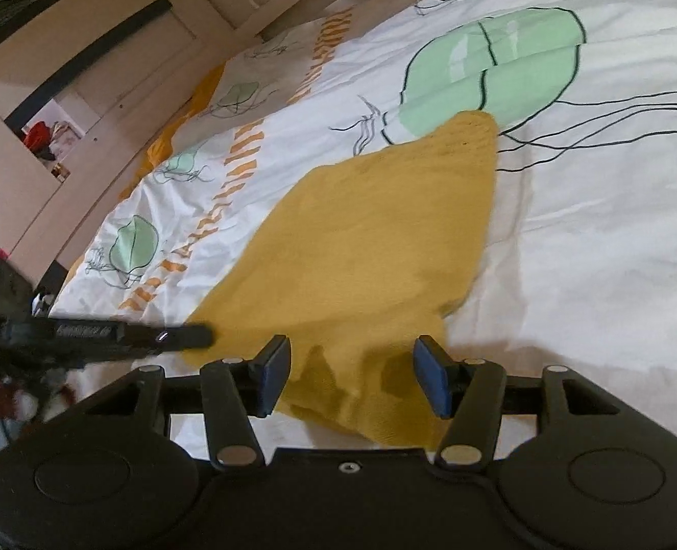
Prompt: Which of these two is further from the camera: point (589, 85), point (306, 157)? Answer in a sentence.
Response: Point (306, 157) sits farther back.

Prompt: point (357, 153) further from lens than point (366, 269)
(Y/N)
Response: Y.

Prompt: Which lies at a shorter distance from the camera: point (211, 375) or point (125, 67)? Tell me briefly.
Response: Going with point (211, 375).

Prompt: How far back from the lens is point (214, 90)? Use millimeters. Tell me briefly.
Response: Maybe 922 millimetres.

Prompt: How far do you reckon point (125, 67) is from point (357, 153)? Use millimeters. Tell me briefly.
Response: ~981 millimetres

